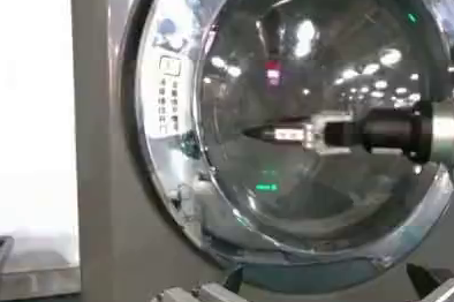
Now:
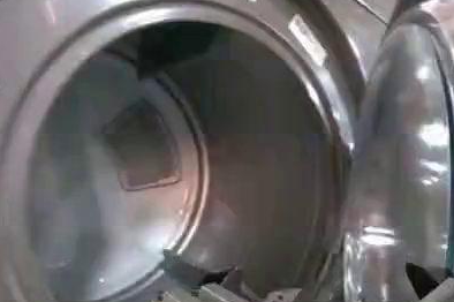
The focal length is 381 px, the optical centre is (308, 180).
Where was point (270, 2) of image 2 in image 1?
out of view
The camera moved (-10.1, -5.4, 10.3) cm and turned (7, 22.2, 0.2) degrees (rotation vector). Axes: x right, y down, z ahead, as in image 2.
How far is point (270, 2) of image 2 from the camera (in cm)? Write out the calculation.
Match in image 1: out of view, so can't triangulate
Depth by eye ≈ 49.5 cm
